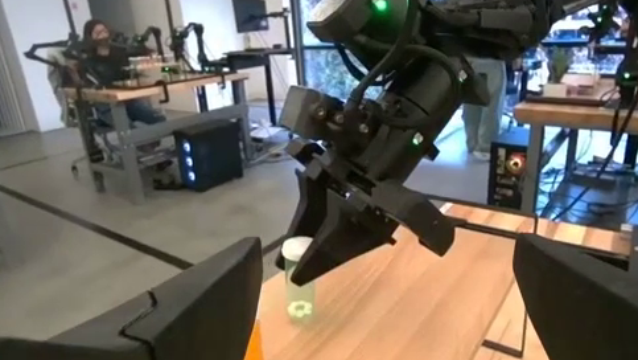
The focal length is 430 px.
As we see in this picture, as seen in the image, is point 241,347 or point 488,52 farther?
point 488,52

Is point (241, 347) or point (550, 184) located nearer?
point (241, 347)

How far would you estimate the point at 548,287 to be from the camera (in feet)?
0.29

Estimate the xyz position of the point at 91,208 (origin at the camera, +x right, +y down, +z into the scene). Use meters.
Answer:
(-1.668, 0.209, 3.254)

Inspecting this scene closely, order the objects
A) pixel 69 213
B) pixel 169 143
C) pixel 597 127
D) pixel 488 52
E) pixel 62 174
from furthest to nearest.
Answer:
pixel 62 174
pixel 169 143
pixel 69 213
pixel 597 127
pixel 488 52

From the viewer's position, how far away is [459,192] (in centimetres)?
295.1

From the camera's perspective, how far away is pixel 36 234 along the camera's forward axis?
9.487 feet

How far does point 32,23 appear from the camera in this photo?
4.54 meters

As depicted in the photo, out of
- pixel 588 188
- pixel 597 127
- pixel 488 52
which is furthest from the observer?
pixel 588 188

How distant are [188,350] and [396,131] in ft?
0.85

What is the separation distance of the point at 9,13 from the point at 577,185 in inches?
212.28

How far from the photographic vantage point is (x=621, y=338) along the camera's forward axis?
0.07m

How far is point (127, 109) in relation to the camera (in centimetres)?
335.0

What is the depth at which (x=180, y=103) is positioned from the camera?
388.2cm

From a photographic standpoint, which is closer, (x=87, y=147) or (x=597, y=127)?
(x=597, y=127)

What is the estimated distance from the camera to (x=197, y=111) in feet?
12.69

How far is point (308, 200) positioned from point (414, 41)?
0.14m

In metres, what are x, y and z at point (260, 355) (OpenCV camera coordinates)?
(-0.039, 0.118, 0.291)

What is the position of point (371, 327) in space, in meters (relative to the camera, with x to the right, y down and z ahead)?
(0.042, 0.117, 0.339)

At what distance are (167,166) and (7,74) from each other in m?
2.52

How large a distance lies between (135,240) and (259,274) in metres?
2.86

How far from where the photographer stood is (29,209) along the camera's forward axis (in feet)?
10.82

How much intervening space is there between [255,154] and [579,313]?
162.84 inches
